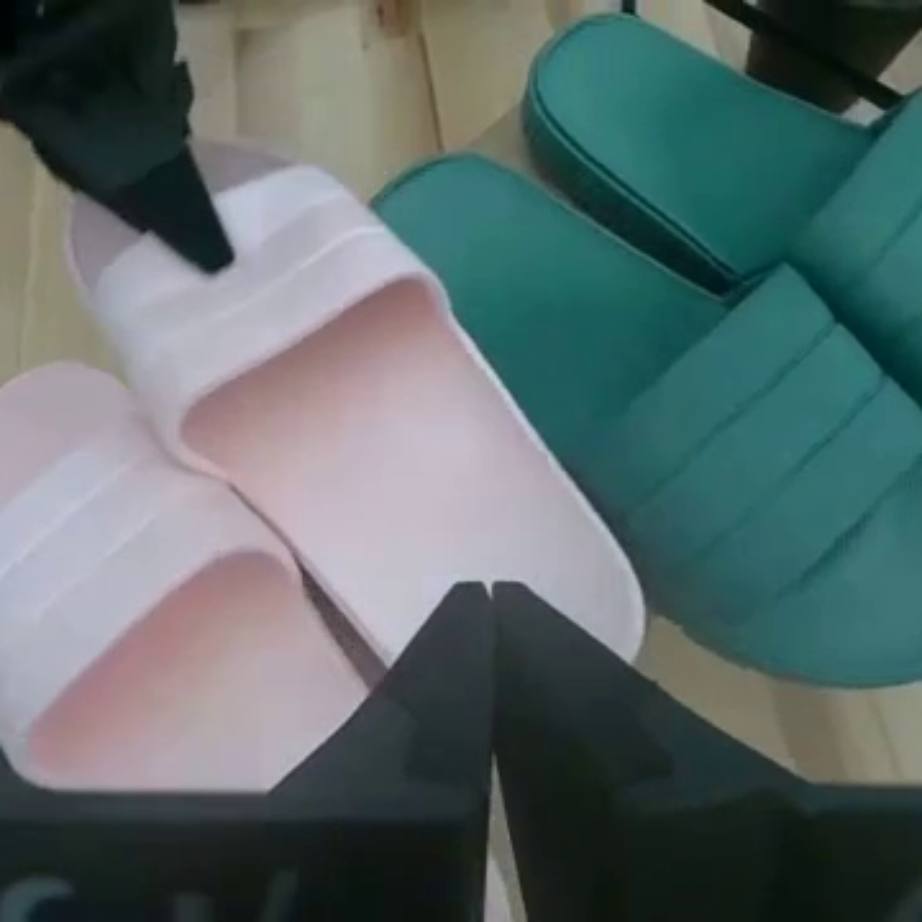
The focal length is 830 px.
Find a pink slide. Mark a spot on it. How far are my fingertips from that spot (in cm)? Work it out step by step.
Where the fingertips would meet: at (499, 608), depth ≈ 10.9 cm
Pink slide: at (318, 393), depth ≈ 27.7 cm
Ahead = object depth - fingertip depth = 27.7 - 10.9 = 16.8 cm
Right of the fingertips ≈ -4.4 cm
Down from the fingertips ≈ -4.3 cm
Distance = sqrt(ahead^2 + right^2 + down^2) = sqrt(16.8^2 + (-4.4)^2 + (-4.3)^2) = 17.9 cm
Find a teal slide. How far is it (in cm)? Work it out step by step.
Pixel: (736, 434)
Edge pixels: (584, 489), (830, 317)
Size in the image = sqrt((830 - 584)^2 + (489 - 317)^2) = 300 px
Actual size ≈ 9.4 cm
Depth = focal length * actual size / size in the image = 830 * 9.4 / 300 = 26.0 cm
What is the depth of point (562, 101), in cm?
34.0
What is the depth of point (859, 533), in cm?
27.5
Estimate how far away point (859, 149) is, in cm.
32.6
